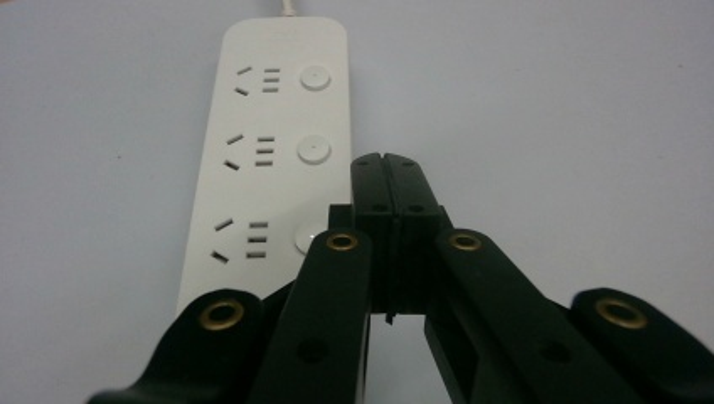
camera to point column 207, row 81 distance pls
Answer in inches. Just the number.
8.8
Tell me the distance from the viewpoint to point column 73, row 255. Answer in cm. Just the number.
17.7
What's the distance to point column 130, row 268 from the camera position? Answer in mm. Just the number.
174
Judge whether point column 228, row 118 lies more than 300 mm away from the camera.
No
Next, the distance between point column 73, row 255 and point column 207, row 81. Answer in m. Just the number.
0.120
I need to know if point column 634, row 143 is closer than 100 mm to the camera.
No
